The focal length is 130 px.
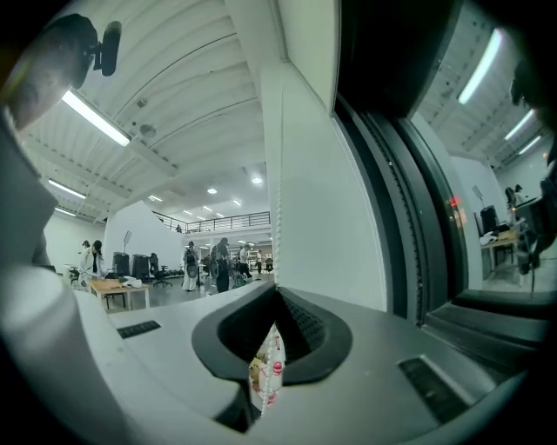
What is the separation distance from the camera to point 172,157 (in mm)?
1642

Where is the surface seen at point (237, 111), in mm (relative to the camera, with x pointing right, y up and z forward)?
(-426, 1222, 1176)

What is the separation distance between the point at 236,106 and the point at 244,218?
132.48 inches

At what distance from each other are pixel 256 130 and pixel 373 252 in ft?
5.878

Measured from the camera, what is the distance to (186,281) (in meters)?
3.054

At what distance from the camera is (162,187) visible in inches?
77.65

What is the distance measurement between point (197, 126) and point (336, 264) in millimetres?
1925

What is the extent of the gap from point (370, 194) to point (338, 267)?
0.584ft

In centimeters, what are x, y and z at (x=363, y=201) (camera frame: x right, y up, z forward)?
(19.9, 4.7, 26.5)

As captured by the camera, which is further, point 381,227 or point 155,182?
point 155,182

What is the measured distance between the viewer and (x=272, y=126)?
378 mm

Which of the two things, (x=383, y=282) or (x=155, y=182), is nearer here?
(x=383, y=282)

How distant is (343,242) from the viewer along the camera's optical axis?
0.843 ft

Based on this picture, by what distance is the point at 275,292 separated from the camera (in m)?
0.097

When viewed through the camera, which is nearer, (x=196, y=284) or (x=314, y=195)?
(x=314, y=195)

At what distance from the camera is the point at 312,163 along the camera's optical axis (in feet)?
1.028

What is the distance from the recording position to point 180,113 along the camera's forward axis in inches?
40.22
